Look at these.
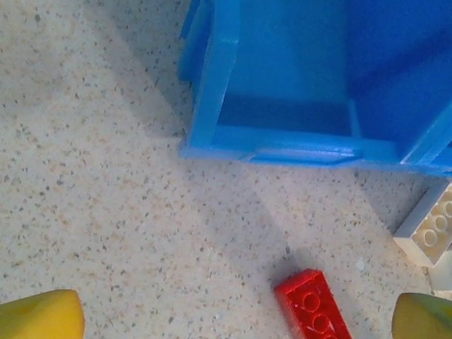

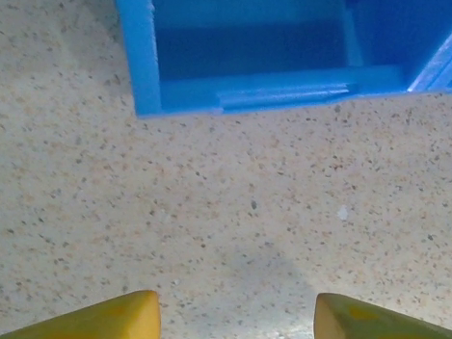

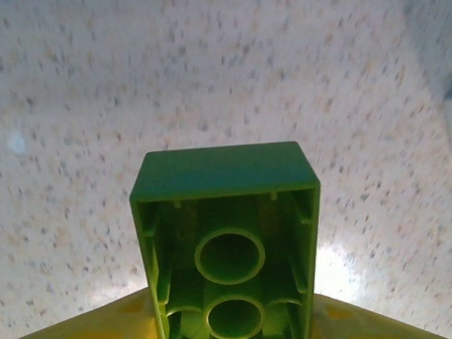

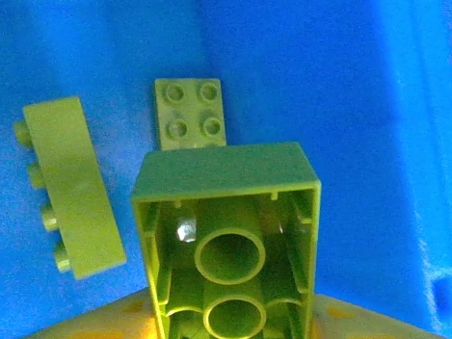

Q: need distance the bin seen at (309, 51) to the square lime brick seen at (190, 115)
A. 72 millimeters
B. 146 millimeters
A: A
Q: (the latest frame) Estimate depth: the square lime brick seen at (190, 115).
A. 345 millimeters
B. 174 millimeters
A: B
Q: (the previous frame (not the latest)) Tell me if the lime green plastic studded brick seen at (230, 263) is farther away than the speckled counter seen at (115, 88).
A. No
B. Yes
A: A
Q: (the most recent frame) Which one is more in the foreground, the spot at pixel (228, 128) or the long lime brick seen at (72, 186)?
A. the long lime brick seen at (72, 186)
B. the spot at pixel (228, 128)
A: A
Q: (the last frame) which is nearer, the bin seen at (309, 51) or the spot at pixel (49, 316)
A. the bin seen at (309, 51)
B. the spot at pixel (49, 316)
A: A
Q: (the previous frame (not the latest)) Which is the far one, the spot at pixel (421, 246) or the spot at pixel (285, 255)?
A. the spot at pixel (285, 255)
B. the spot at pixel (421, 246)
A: B
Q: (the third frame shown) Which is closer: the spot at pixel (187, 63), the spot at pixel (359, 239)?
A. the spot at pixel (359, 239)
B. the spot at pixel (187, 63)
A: B
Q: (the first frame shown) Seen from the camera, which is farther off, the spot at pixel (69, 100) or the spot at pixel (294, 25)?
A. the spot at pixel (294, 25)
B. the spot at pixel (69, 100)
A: A
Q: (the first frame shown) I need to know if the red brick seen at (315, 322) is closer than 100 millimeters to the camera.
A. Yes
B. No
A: B
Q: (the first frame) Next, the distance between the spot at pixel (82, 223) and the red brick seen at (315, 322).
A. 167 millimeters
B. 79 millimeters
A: A
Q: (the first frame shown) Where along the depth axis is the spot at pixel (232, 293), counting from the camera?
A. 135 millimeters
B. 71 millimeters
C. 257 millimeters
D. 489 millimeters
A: C
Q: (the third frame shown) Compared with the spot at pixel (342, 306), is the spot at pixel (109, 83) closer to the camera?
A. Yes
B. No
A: B
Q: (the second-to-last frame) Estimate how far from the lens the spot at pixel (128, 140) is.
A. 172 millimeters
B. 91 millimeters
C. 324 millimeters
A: A
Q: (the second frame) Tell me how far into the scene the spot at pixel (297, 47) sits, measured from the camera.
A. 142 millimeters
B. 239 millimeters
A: B
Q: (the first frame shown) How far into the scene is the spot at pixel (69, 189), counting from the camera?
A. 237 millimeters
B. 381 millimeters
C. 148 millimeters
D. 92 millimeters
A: A
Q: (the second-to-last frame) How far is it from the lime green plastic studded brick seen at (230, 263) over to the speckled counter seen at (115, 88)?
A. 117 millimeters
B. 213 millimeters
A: A
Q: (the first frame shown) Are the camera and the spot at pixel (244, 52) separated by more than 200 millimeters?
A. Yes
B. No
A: A
